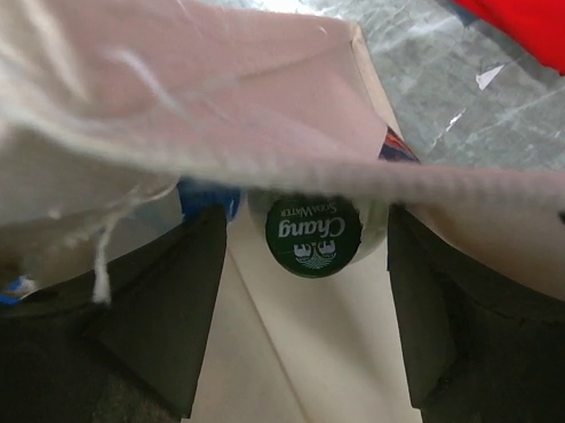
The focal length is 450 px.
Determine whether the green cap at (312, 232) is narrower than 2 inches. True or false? true
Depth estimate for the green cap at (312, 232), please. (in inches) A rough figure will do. around 5 inches
